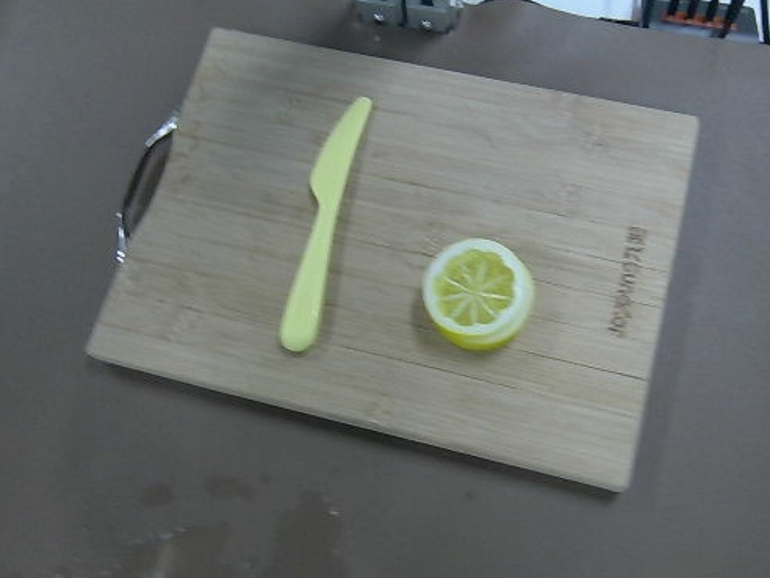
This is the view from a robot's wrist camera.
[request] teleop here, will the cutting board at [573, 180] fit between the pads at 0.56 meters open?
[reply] yes
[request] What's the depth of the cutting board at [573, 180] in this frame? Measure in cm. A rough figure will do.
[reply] ~45 centimeters
